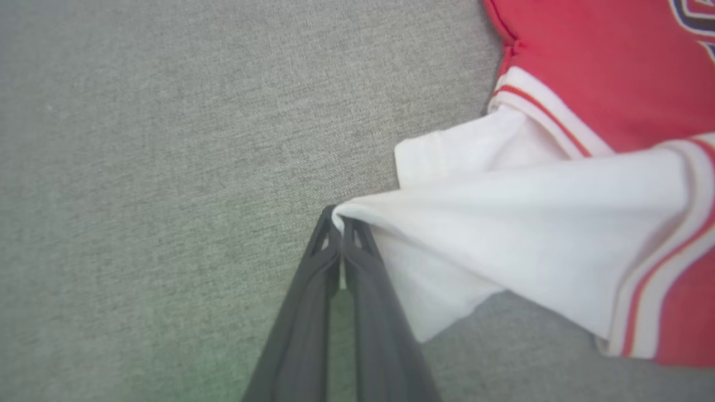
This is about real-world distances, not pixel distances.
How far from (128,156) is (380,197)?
114 millimetres

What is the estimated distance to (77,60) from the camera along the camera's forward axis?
0.146 metres

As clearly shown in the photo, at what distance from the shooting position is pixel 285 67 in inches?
4.95

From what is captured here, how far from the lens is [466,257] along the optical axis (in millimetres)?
97

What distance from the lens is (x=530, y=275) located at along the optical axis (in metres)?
0.096

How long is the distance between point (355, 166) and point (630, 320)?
10.9 centimetres

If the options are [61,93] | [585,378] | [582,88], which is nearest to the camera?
[585,378]

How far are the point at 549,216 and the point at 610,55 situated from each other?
0.084 metres

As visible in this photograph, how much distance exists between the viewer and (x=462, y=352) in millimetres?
92

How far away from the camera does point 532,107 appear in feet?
0.348

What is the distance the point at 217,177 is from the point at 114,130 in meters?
0.063

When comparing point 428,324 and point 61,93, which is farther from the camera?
point 61,93

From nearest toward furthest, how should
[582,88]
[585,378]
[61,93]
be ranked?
1. [585,378]
2. [582,88]
3. [61,93]

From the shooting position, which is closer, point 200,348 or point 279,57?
point 200,348

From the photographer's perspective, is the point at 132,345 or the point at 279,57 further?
the point at 279,57

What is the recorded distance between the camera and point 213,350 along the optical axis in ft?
0.313

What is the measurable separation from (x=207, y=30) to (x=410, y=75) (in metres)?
0.108

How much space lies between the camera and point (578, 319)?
9.1cm

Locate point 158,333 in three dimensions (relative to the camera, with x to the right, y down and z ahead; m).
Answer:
(-0.073, 0.052, 0.098)

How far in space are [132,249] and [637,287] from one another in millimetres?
185

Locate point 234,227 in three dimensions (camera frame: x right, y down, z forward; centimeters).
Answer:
(-4.8, 1.3, 10.6)

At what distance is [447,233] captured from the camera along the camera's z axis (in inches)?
3.87

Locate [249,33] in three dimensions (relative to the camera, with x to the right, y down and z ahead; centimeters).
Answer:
(-5.5, -8.1, 13.5)
